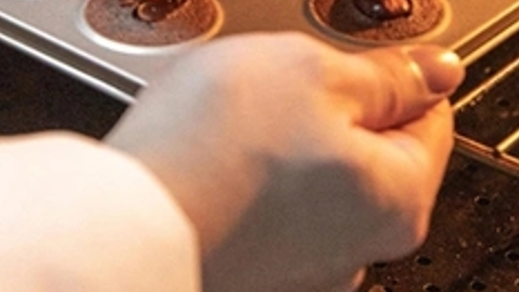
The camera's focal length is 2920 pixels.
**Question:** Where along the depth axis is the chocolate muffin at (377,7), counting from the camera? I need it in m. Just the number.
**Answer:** 1.054

